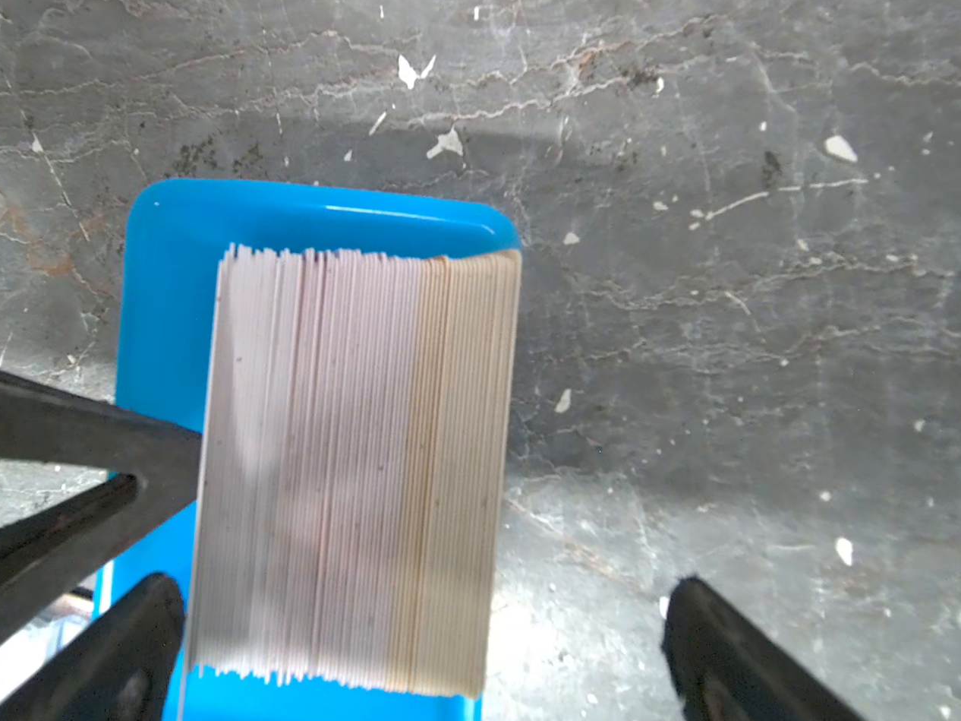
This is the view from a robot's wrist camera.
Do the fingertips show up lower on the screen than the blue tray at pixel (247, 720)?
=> No.
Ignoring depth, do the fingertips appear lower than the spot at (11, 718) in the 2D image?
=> No.
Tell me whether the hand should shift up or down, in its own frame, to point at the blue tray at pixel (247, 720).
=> Down.
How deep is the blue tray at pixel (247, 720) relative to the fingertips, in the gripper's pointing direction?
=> About 0.9 cm.
